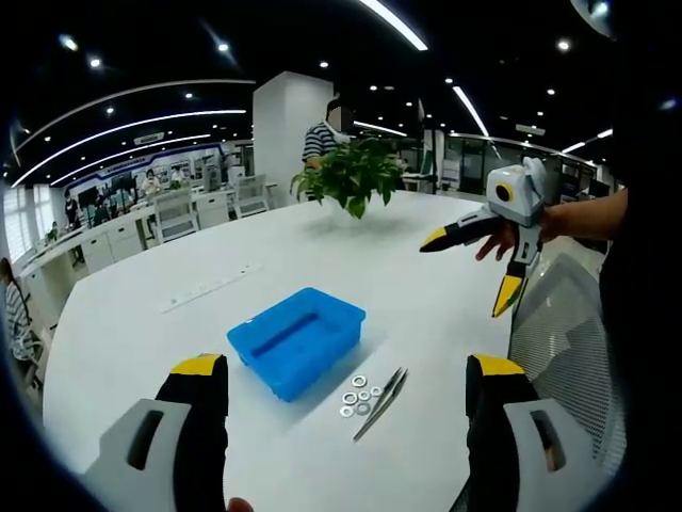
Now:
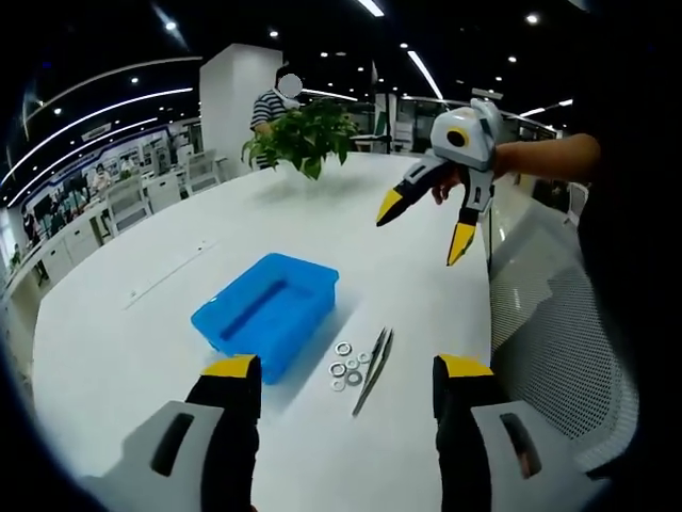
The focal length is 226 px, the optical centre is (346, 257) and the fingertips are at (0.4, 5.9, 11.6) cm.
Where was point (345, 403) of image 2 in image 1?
[350, 429]
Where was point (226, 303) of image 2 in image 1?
[261, 326]
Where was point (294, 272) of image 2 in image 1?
[326, 307]
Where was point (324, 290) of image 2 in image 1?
[350, 327]
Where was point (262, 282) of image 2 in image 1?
[296, 312]
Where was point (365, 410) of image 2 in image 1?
[367, 437]
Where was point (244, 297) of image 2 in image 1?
[278, 323]
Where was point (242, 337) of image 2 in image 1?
[270, 357]
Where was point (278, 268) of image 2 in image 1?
[312, 302]
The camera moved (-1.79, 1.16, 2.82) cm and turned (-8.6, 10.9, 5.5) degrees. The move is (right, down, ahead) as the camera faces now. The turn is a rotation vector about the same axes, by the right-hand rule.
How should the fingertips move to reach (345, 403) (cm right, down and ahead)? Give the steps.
Match in image 1: (350, 429)
Lens distortion: too large to triangulate
Depth by eye ~ 19.3 cm
Right of the camera ~ 0.0 cm
Down from the camera ~ 14.7 cm
From the fingertips = (right, down, depth) - fingertips = (0.0, 14.7, 19.3) - (0.4, 5.9, 11.6) = (-0.4, 8.8, 7.7) cm
Between the fingers? no
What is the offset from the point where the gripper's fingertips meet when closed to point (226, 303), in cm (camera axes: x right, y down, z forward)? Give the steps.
Match in image 1: (261, 326)
Lens distortion: too large to triangulate
Depth by eye ~ 26.4 cm
Right of the camera ~ -15.8 cm
Down from the camera ~ 6.1 cm
From the fingertips = (right, down, depth) - fingertips = (-15.8, 6.1, 26.4) - (0.4, 5.9, 11.6) = (-16.2, 0.2, 14.8) cm
Between the fingers? no
